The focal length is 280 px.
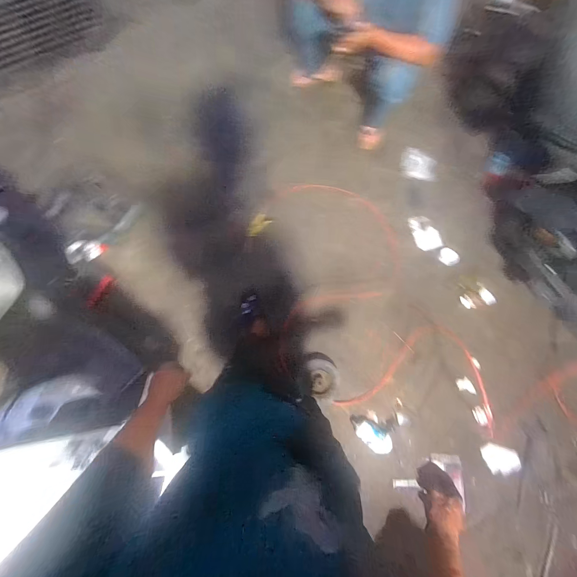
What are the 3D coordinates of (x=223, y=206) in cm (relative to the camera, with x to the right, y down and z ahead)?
(-31.8, -40.3, 139.3)

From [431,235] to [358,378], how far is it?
778 millimetres

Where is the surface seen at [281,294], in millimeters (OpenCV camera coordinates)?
(-33, 29, 1404)

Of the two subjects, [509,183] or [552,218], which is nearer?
[552,218]

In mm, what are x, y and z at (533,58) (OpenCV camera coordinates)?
(1246, -1168, 1445)

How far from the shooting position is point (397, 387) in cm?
133.0

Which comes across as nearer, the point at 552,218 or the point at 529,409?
the point at 552,218

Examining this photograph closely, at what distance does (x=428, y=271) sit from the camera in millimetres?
1374

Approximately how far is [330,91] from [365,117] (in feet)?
0.696

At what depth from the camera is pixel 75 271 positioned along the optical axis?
4.716ft

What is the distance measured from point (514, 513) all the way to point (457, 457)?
0.906 ft

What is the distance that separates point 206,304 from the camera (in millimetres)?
1395

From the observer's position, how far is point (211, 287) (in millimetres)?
1395

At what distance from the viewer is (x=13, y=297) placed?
3.185ft

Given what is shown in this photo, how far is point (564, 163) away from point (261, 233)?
1.218 meters

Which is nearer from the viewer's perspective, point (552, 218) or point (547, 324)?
point (552, 218)

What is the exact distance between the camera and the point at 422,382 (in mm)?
1333

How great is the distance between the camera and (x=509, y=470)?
3.906ft

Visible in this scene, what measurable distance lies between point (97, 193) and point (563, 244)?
7.303ft

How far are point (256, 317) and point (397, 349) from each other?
2.243 ft

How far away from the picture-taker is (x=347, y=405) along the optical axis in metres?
1.282
